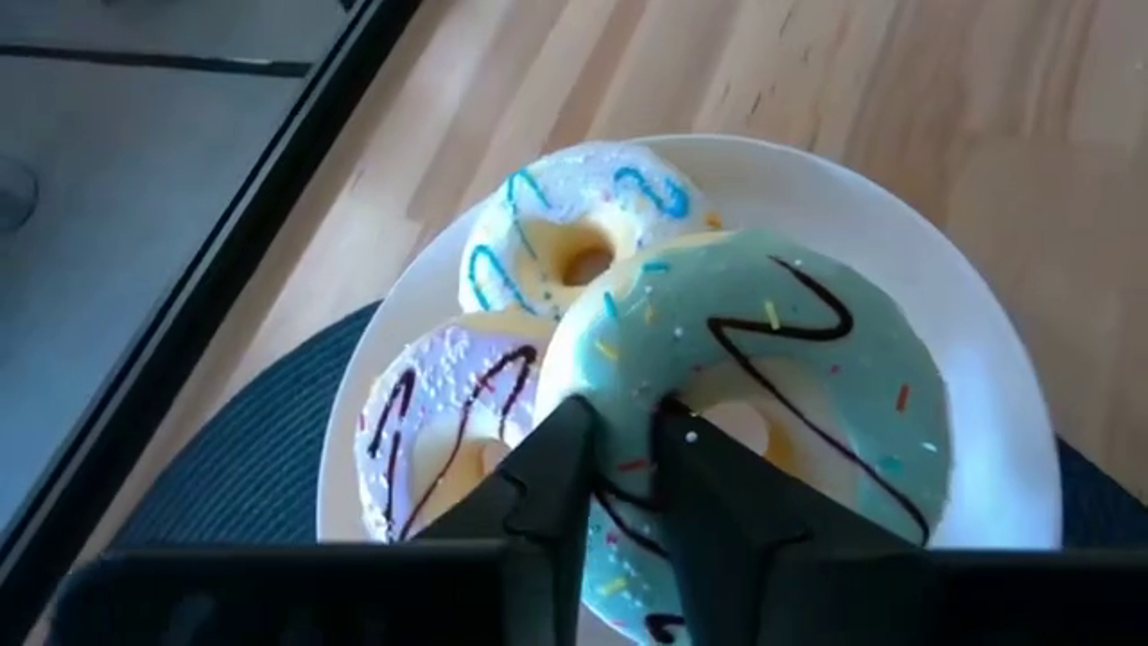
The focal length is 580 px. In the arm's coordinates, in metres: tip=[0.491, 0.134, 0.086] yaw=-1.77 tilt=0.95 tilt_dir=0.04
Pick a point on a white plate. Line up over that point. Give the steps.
White plate: pixel (969, 307)
Where the gripper would land: (632, 430)
Offset right in the picture ~ 0.076 m
Offset up in the picture ~ 0.036 m
Picture right, in the arm's axes = (cos(yaw), sin(yaw)) = (cos(-1.77), sin(-1.77)) = (-0.198, -0.980)
Picture up, in the arm's axes = (-sin(yaw), cos(yaw)) = (0.980, -0.198)
Move = offset right * picture right + offset up * picture up = 0.076 * (-0.198, -0.980) + 0.036 * (0.980, -0.198) = (0.020, -0.082) m
Goal = tip + move = (0.491, 0.134) + (0.020, -0.082) = (0.511, 0.052) m
Length of the move = sqrt(0.020**2 + (-0.082)**2) = 0.084 m
Lined up already (within 0.02 m)? 0.084 >= 0.02, so no
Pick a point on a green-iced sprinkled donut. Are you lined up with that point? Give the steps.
Green-iced sprinkled donut: pixel (790, 357)
Where the gripper would land: (632, 430)
Offset right in the picture ~ 0.030 m
Offset up in the picture ~ 0.007 m
Picture right, in the arm's axes = (cos(yaw), sin(yaw)) = (cos(-1.77), sin(-1.77)) = (-0.198, -0.980)
Picture up, in the arm's axes = (-sin(yaw), cos(yaw)) = (0.980, -0.198)
Move = offset right * picture right + offset up * picture up = 0.030 * (-0.198, -0.980) + 0.007 * (0.980, -0.198) = (0.001, -0.031) m
Goal = tip + move = (0.491, 0.134) + (0.001, -0.031) = (0.492, 0.103) m
Length of the move = sqrt(0.001**2 + (-0.031)**2) = 0.031 m
Lined up (within 0.02 m)? 0.031 >= 0.02, so no
